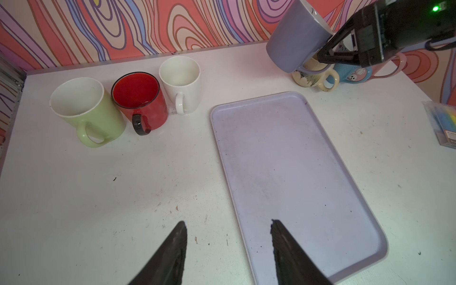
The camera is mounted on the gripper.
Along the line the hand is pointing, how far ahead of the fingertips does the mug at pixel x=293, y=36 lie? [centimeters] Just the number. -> 24.7
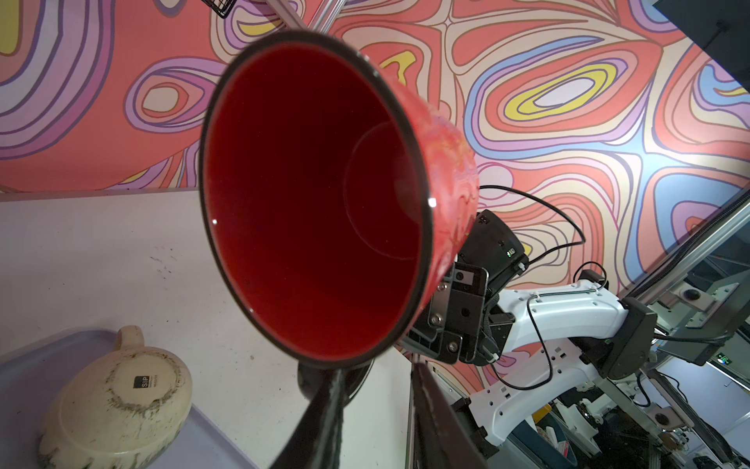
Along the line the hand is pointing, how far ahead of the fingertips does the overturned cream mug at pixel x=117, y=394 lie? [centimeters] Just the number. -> 7.9
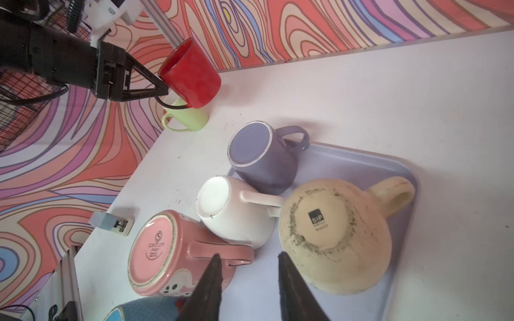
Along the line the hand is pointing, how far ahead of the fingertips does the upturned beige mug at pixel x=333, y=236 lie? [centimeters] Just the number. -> 4.1
